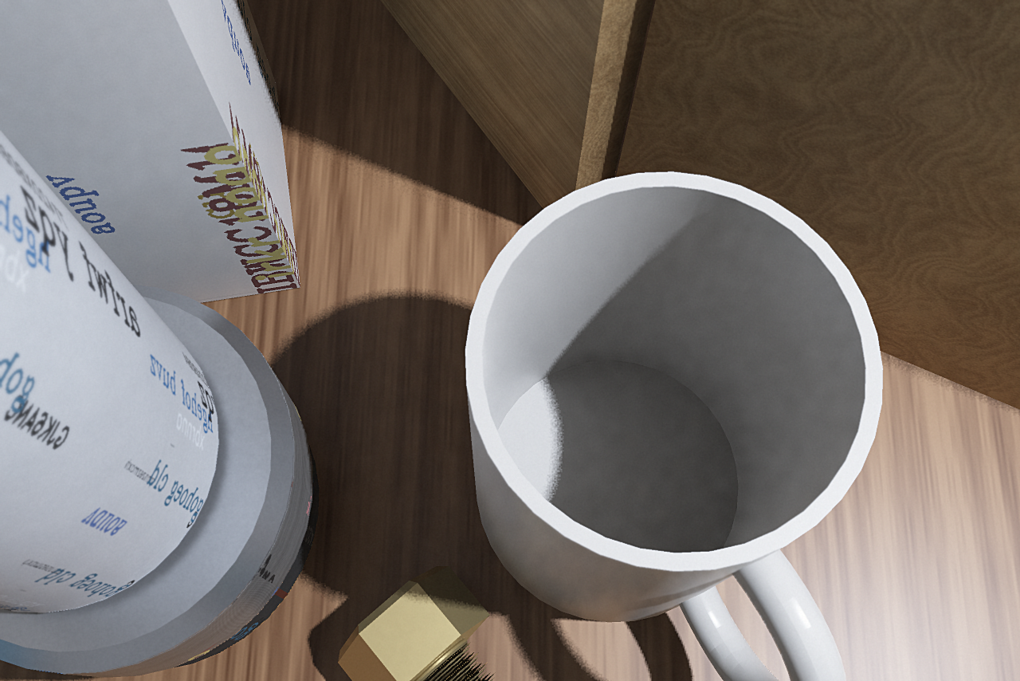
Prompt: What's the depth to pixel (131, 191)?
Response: 25.0 cm

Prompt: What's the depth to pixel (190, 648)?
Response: 23.4 cm

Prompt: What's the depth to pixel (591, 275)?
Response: 24.5 cm

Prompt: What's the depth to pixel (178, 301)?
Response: 24.5 cm

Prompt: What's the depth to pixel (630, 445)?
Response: 30.1 cm

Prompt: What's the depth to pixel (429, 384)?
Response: 31.1 cm

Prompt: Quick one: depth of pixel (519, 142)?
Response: 30.9 cm

